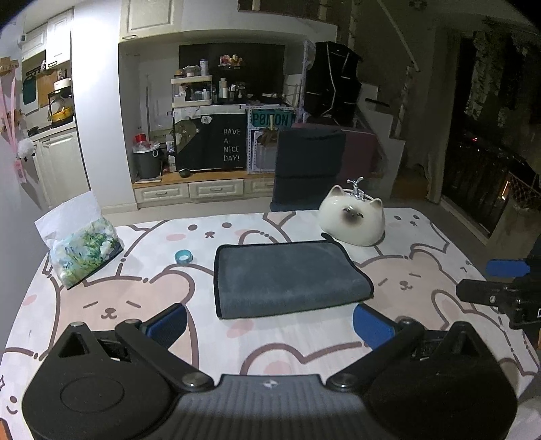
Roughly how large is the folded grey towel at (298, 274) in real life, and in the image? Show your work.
True size: about 30.0 cm
Edge pixels: (213, 284), (359, 268)
Size in the image = sqrt((359 - 213)^2 + (284 - 268)^2) = 147 px
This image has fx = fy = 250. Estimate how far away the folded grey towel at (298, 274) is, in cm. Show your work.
Depth = focal length * true size / size in the image = 250 * 30.0 / 147 = 51.0 cm
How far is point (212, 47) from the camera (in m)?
1.652
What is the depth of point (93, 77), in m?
1.237
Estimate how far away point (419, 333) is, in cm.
8.1
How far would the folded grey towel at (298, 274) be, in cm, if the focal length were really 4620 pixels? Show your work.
Depth = focal length * true size / size in the image = 4620 * 30.0 / 147 = 942.9 cm
